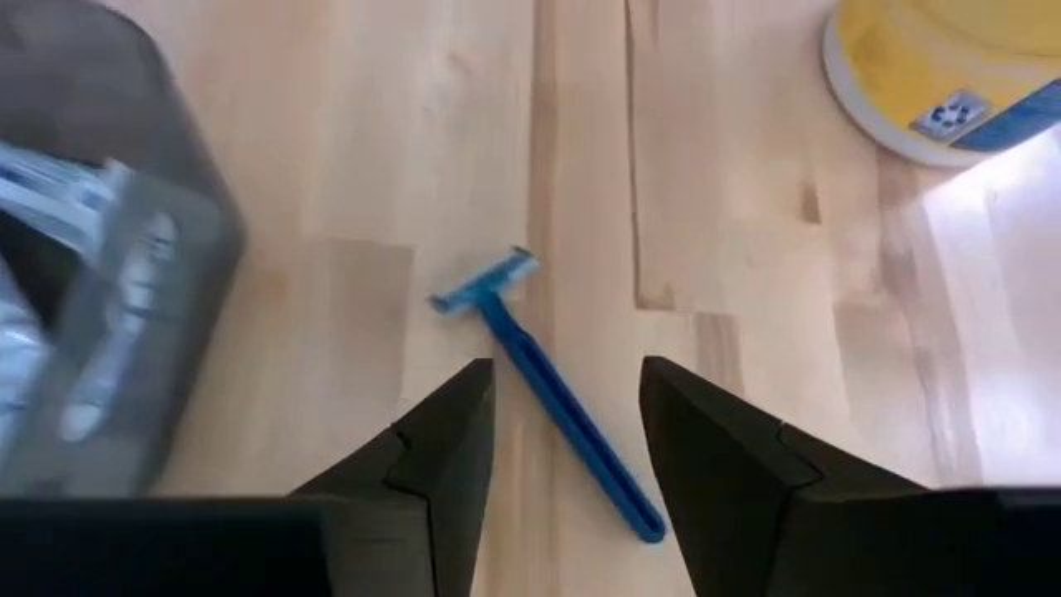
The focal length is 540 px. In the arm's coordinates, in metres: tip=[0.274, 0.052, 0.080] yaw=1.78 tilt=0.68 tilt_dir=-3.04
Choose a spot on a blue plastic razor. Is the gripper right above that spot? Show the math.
Blue plastic razor: at (556, 398)
Spot straight below the gripper: (537, 429)
Offset right in the picture ≈ 0.005 m
Offset up in the picture ≈ 0.011 m
Picture right, in the arm's axes = (cos(yaw), sin(yaw)) = (cos(1.78), sin(1.78)) = (-0.208, 0.978)
Picture up, in the arm's axes = (-sin(yaw), cos(yaw)) = (-0.978, -0.208)
Move = offset right * picture right + offset up * picture up = 0.005 * (-0.208, 0.978) + 0.011 * (-0.978, -0.208) = (-0.012, 0.003) m
Goal = tip + move = (0.274, 0.052) + (-0.012, 0.003) = (0.262, 0.055) m
Length of the move = sqrt((-0.012)^2 + 0.003^2) = 0.012 m
Lined up (within 0.02 m)? 0.012 < 0.02, so yes
